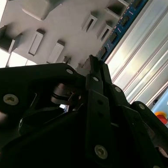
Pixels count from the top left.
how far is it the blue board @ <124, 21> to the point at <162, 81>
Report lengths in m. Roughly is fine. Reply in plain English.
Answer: roughly 0.31 metres
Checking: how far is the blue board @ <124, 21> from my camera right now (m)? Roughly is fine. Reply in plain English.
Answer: Depth: 0.15 metres.
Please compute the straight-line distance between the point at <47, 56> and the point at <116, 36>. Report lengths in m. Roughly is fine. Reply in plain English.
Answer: Close to 0.25 metres.
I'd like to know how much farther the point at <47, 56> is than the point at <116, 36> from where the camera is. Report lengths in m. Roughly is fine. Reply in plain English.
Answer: About 0.23 metres.
